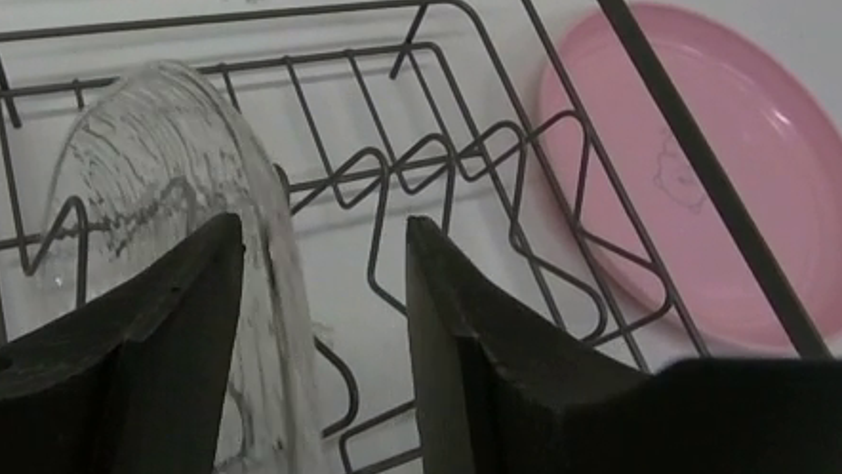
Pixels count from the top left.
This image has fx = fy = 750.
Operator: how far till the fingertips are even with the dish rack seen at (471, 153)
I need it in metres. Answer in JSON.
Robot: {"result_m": 0.144}
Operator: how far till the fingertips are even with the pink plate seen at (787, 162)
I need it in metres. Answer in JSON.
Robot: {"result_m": 0.182}
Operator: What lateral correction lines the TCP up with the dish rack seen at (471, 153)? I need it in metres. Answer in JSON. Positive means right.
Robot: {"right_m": 0.063}
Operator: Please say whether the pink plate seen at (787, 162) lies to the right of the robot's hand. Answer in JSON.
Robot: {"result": true}
